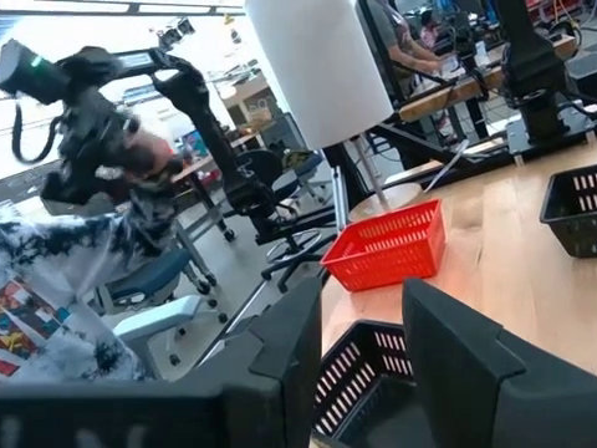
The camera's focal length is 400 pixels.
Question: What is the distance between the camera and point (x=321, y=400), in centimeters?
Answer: About 33.4 cm.

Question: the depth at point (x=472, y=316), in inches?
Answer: About 2.9 in.

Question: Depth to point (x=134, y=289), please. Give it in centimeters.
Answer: I'd estimate 262.4 cm.

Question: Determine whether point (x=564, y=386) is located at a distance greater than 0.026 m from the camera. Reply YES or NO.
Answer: YES

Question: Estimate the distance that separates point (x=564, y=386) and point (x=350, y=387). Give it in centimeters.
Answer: That's roughly 32.3 cm.

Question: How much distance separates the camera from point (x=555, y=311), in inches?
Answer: Point (x=555, y=311) sits about 12.8 in away.

